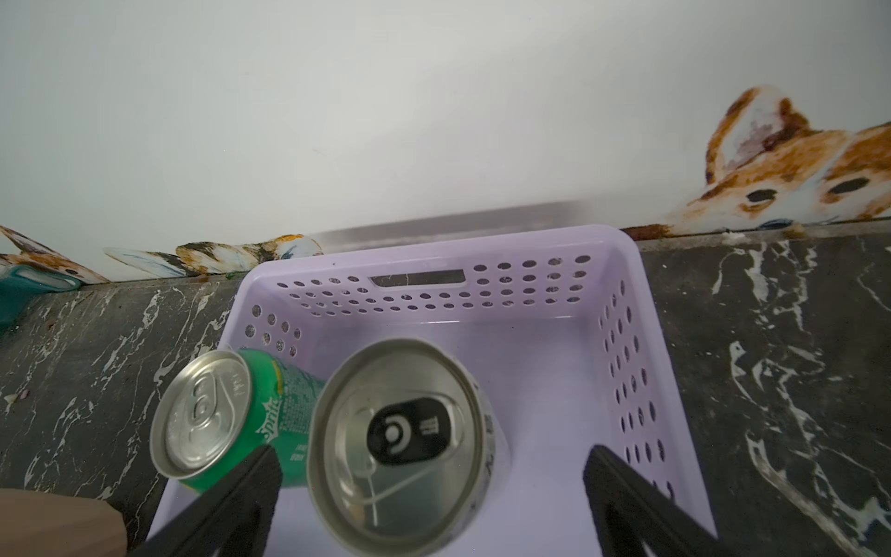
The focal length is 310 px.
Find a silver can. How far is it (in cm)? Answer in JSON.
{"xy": [409, 455], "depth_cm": 8.8}
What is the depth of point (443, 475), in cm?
8.5
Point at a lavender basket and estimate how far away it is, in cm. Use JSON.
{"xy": [536, 306], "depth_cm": 23.0}
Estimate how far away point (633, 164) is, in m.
0.213
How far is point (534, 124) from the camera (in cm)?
19.7
